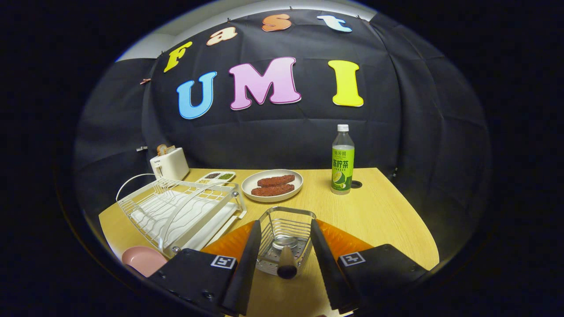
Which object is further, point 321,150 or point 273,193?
point 321,150

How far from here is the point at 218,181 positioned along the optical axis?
1.663 ft

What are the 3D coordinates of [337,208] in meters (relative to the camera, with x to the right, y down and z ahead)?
(0.127, 0.124, 0.323)

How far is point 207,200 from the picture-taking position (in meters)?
0.39

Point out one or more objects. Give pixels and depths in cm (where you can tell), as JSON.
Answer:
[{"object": "spoon", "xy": [286, 259]}, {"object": "wire basket", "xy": [286, 235]}, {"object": "dish rack", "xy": [180, 211], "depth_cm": 32.4}, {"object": "table", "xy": [379, 211], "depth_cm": 27.8}, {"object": "pink plate", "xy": [142, 259]}]

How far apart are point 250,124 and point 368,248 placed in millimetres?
679

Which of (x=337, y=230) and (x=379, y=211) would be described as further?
(x=379, y=211)

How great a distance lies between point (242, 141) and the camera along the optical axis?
2.240 feet

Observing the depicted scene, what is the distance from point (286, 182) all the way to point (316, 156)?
0.26 meters

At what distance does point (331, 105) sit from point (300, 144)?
25.4 cm

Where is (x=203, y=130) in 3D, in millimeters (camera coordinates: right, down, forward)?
(-452, -213, 688)

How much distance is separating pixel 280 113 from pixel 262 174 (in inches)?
12.70

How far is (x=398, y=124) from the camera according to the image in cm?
56.7

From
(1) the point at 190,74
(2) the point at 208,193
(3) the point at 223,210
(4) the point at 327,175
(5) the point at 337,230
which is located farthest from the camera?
(1) the point at 190,74

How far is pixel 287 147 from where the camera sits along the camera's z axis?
26.12 inches

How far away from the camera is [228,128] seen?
26.27 inches

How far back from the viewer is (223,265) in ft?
0.18

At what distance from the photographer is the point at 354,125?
0.60 metres
